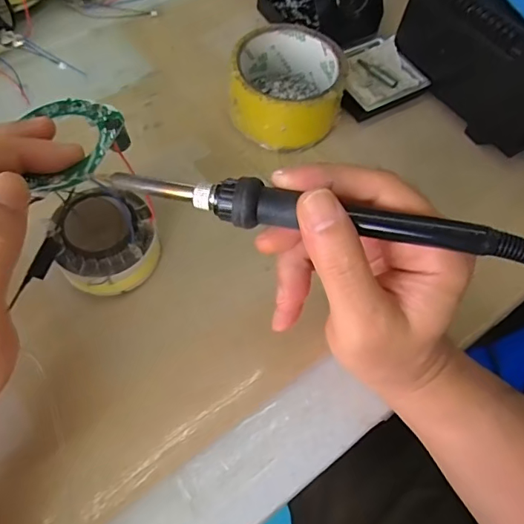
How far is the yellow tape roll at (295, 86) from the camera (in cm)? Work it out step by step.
Opposite edges: (288, 23), (288, 151)
Physical size ≈ 9.8 cm
Apparent size = 151 − 23 = 128 px
Focal length ≈ 470 px
Distance = focal length × physical size ÷ apparent size = 470 × 9.8 ÷ 128 = 36.0 cm
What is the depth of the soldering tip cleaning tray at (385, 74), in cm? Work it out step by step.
Opposite edges: (342, 107), (421, 72)
Physical size ≈ 7.2 cm
Apparent size = √((421 − 342)² + (107 − 72)²) = 86 px
Distance = focal length × physical size ÷ apparent size = 470 × 7.2 ÷ 86 = 39.3 cm
